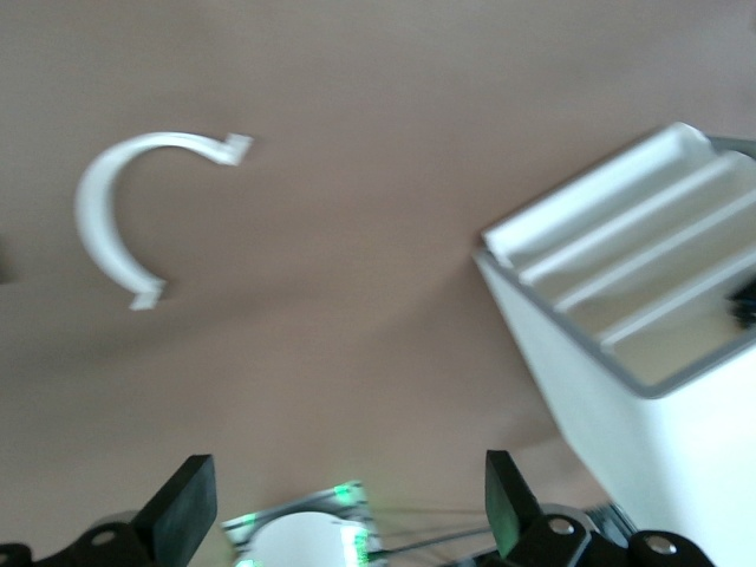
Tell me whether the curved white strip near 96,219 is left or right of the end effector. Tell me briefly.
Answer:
I'm going with left.
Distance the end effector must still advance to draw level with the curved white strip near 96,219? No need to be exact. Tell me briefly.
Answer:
The curved white strip near 96,219 is 11 inches ahead.
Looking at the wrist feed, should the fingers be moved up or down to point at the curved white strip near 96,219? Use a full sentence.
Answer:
It has to go up to point at the curved white strip near 96,219.
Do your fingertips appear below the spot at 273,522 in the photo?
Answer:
No.
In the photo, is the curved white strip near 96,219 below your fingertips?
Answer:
No.
